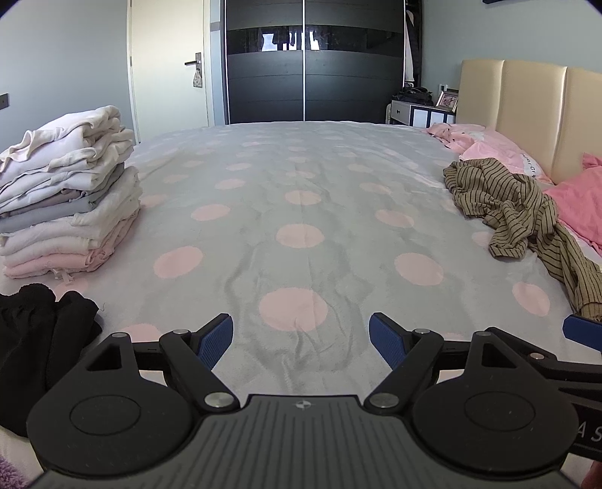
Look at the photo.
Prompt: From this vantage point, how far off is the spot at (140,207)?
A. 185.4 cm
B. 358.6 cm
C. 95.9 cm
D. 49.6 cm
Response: D

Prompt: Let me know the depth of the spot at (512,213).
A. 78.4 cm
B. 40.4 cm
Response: B

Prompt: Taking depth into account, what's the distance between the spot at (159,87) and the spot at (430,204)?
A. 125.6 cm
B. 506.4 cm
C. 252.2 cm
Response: C

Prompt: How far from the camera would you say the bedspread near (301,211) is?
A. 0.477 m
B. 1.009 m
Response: A

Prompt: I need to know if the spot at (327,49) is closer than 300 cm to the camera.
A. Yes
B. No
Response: A

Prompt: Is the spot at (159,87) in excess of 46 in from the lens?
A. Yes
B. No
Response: A

